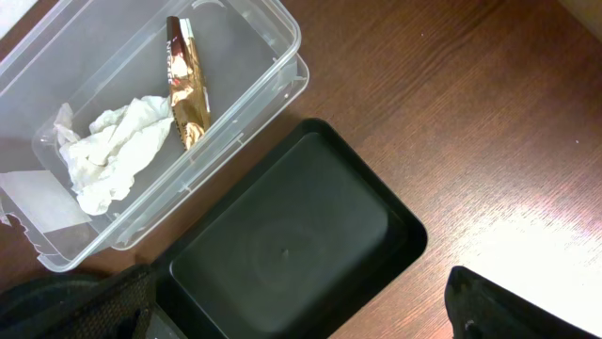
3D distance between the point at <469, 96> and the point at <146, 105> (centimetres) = 37.4
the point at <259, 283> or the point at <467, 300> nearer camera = point at <467, 300>
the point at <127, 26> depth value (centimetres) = 37.1
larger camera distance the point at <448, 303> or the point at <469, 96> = point at <469, 96>
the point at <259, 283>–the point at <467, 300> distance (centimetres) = 31.3
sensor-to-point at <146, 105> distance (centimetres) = 35.0
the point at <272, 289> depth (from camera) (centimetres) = 36.2
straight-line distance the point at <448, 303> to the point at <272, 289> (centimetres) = 29.7
